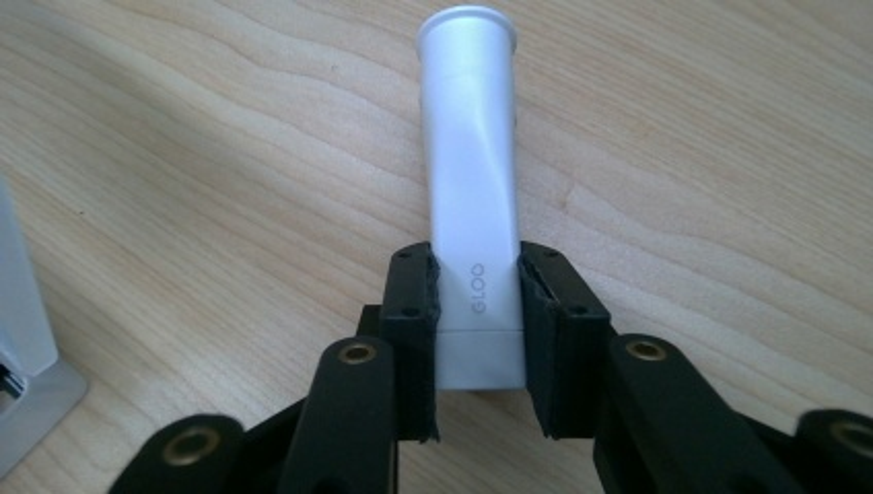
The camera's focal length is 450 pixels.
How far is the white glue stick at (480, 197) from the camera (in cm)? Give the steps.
True size ≈ 1.8 cm
Endpoints: (431, 199), (515, 196)
Apparent size = √((515 - 431)² + (199 - 196)²) = 84 px
Distance from the camera = focal length · true size / apparent size = 450 · 1.8 / 84 = 9.6 cm
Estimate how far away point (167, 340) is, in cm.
11.8
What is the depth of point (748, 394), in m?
0.12
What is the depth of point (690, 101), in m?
0.14
